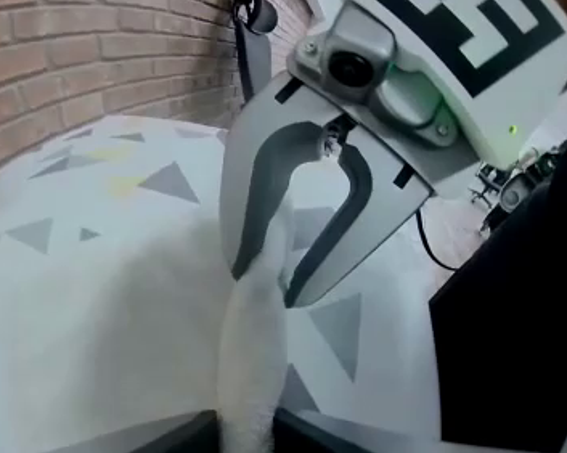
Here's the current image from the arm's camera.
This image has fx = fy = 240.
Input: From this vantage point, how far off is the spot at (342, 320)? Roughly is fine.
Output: It's 17 centimetres away.
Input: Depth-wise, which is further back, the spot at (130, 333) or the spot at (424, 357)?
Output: the spot at (424, 357)
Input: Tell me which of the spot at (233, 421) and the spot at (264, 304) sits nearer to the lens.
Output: The closer one is the spot at (233, 421).
